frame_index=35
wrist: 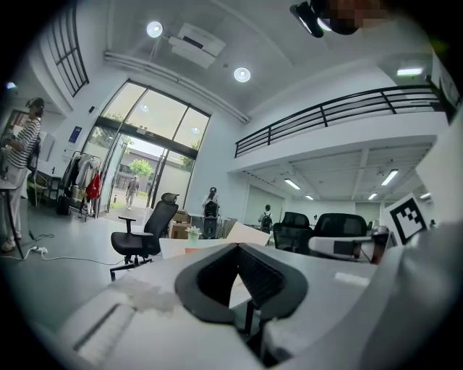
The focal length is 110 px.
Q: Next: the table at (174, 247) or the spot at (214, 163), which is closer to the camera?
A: The table at (174, 247)
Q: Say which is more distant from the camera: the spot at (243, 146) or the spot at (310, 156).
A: The spot at (243, 146)
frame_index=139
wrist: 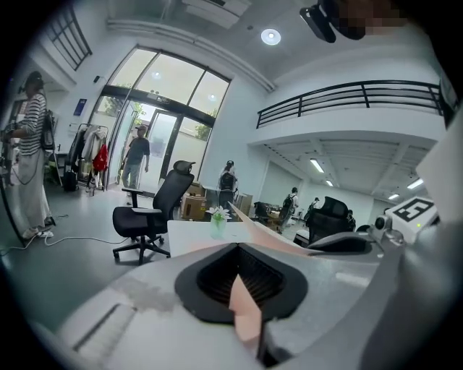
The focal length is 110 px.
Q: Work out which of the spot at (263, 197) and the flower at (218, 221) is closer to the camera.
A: The flower at (218, 221)
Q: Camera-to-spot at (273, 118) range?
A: 2.75 metres
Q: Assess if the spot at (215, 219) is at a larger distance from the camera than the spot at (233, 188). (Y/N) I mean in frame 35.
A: N
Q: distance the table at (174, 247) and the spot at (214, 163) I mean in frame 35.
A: 3.17 metres
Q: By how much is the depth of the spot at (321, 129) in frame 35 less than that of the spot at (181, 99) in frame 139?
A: 0.72 metres
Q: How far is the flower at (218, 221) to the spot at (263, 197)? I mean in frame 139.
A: 3.78 metres
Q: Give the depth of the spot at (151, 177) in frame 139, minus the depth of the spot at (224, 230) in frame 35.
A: -0.69 metres
